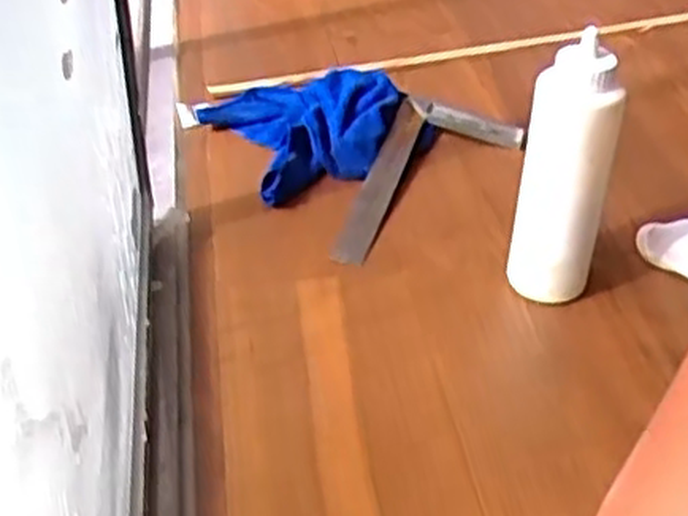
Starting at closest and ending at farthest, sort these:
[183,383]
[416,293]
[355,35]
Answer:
[183,383] → [416,293] → [355,35]

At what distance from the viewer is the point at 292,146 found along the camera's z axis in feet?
2.700

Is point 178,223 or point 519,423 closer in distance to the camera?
point 519,423

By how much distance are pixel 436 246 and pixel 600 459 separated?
0.243m

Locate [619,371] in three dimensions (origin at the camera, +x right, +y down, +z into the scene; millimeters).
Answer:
(189, 78, 629)

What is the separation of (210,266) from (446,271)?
0.189 m

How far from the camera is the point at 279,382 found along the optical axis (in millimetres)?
626

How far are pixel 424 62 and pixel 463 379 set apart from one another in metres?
0.458

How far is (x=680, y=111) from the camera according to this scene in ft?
3.026

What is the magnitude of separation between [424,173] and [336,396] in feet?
0.883

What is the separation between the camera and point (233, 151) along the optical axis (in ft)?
2.907

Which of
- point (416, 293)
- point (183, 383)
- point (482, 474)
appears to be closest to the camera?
point (482, 474)

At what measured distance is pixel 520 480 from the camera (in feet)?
1.842

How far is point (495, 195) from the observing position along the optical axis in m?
0.808

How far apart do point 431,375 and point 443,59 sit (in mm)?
469

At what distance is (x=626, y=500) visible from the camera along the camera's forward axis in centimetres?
33.2

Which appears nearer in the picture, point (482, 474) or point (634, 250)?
point (482, 474)

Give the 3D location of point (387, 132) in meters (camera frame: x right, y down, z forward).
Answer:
(0.040, -0.116, 0.844)

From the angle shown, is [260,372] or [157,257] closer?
[260,372]

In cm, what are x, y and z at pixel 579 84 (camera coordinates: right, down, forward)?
(15.4, -11.4, 59.8)

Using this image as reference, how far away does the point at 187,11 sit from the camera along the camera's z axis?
1085 mm

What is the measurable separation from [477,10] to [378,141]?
13.23 inches

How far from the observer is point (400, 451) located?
583 millimetres
